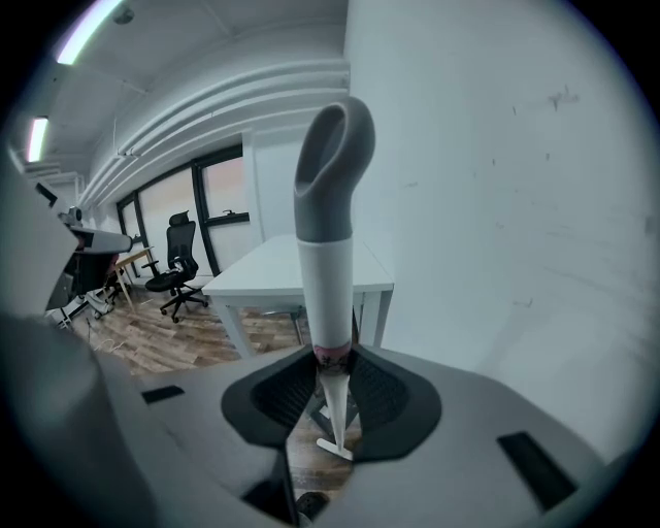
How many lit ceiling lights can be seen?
There are two lit ceiling lights.
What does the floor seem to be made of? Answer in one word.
Wood
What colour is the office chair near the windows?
The office chair is black.
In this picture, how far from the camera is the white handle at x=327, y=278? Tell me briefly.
The white handle at x=327, y=278 appears at a camera distance of 69 millimetres.
